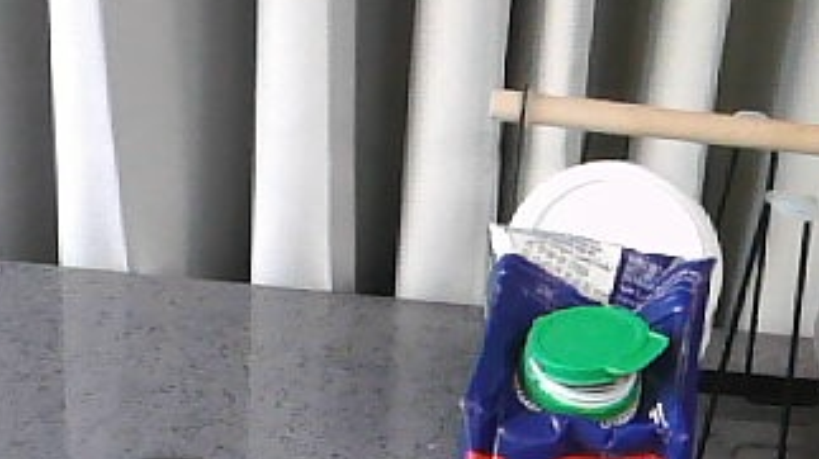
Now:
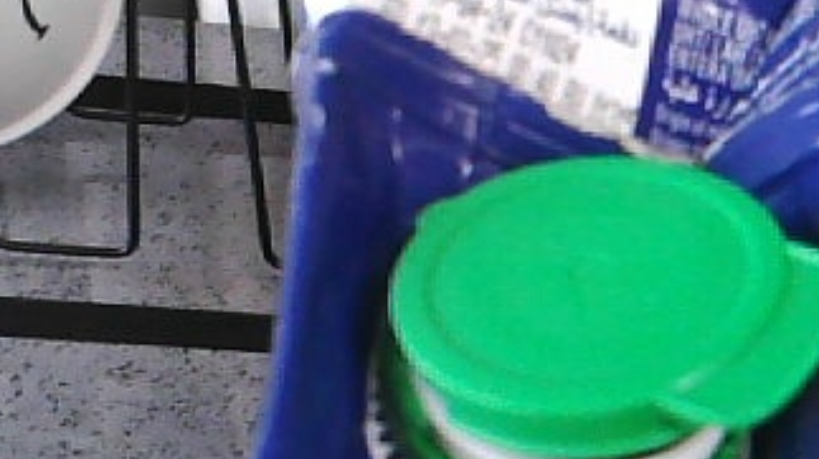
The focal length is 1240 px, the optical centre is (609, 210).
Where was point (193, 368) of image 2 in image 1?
out of view
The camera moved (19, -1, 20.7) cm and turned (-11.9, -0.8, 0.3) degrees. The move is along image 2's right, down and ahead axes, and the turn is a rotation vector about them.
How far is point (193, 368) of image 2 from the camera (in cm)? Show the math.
Match in image 1: out of view, so can't triangulate
Depth by eye ≈ 35.7 cm
